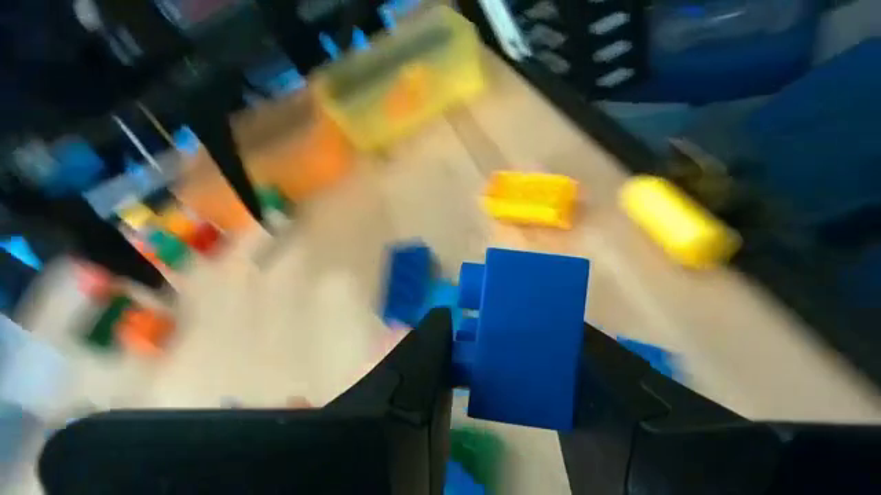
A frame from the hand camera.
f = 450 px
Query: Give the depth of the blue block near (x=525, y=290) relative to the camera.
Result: 8.0 cm
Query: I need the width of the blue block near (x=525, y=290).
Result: 2.3 cm
